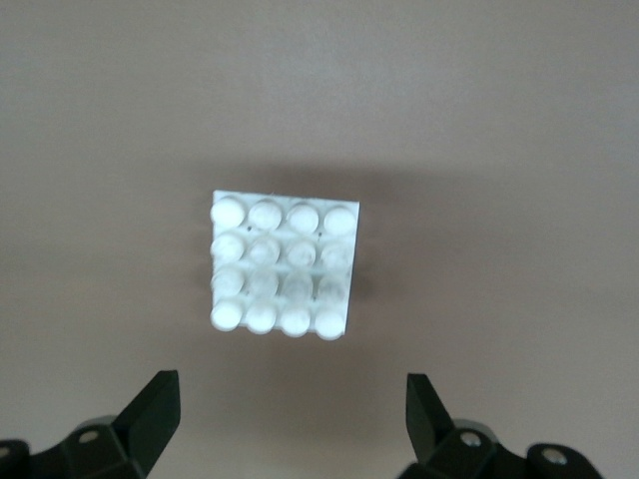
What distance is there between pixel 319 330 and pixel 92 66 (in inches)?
11.66

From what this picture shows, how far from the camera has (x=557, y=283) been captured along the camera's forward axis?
355mm

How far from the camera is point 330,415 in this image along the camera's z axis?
40.3 cm

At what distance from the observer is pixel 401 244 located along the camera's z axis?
1.147 feet

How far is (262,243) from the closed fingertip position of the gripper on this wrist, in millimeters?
180

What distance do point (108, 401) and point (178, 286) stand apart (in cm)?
16.0

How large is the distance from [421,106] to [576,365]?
0.970 ft

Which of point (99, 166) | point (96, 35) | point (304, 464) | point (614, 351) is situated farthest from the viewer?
point (304, 464)

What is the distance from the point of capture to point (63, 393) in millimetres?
405

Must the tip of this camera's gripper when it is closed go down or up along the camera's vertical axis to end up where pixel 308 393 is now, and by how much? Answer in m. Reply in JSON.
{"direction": "down", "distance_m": 0.097}

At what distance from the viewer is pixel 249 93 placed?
12.46 inches

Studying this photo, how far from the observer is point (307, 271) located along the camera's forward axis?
35.4 centimetres

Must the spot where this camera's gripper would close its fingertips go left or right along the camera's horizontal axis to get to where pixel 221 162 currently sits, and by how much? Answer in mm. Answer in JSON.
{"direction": "left", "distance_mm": 76}

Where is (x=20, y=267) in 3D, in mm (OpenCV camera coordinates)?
(-288, 26, 366)

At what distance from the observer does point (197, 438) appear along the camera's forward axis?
0.416m

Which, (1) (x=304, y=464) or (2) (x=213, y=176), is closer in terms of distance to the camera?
(2) (x=213, y=176)

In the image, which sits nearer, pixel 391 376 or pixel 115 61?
pixel 115 61

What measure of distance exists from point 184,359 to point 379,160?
0.274 metres

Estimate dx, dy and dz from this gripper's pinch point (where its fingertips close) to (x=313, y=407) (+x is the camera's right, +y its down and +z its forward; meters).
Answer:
(0.001, 0.114, 0.237)

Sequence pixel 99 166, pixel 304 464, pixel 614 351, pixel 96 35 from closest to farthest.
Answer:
1. pixel 96 35
2. pixel 99 166
3. pixel 614 351
4. pixel 304 464

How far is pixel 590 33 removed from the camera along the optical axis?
0.972 feet

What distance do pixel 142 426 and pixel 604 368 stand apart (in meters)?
0.429

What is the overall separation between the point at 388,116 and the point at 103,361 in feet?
1.206

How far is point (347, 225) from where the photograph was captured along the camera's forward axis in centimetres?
32.6

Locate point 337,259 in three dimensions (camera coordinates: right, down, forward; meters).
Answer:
(0.014, 0.016, 0.334)

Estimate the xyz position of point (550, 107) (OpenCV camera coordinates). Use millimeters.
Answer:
(186, -109, 312)

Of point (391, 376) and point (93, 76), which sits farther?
point (391, 376)
